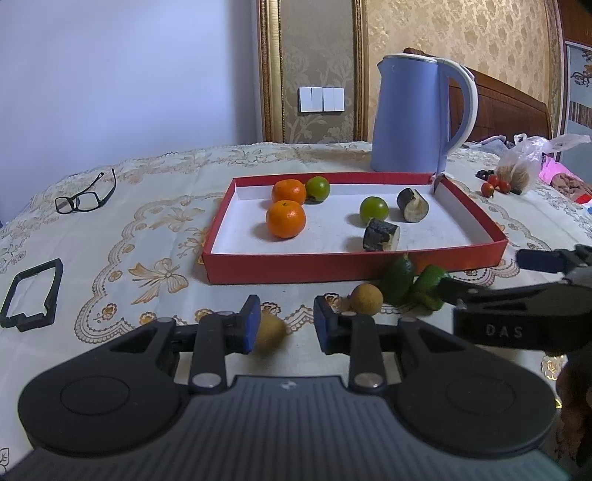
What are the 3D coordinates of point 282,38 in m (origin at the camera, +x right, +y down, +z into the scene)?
(-0.019, -0.646, 0.745)

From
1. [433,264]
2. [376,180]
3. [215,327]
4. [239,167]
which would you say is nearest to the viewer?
[215,327]

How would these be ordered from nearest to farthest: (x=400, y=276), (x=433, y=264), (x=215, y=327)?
(x=215, y=327) → (x=400, y=276) → (x=433, y=264)

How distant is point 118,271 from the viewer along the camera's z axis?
0.840 ft

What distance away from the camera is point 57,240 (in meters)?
0.315

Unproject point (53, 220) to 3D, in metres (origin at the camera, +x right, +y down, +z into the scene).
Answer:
(-0.434, -0.025, 0.374)

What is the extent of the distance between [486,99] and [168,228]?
1.614 meters

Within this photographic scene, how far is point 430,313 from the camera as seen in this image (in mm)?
203

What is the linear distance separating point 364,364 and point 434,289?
160 millimetres

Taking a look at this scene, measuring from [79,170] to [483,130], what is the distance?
1.882 metres

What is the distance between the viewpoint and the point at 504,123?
115.8cm

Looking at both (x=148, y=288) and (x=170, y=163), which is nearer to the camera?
(x=148, y=288)

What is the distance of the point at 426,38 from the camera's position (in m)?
0.911

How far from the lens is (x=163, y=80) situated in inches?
30.50

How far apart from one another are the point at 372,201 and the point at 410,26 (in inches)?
44.39

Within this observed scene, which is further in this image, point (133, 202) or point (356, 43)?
point (356, 43)

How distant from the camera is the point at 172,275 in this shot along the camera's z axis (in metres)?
0.253

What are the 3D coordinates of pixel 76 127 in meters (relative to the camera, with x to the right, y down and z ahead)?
(-0.773, -0.388, 0.731)

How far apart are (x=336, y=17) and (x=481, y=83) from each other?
3.006 feet

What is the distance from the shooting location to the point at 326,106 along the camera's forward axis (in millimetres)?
901

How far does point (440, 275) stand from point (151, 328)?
20.8cm

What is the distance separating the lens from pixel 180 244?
0.298 metres

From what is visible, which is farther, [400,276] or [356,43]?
[356,43]
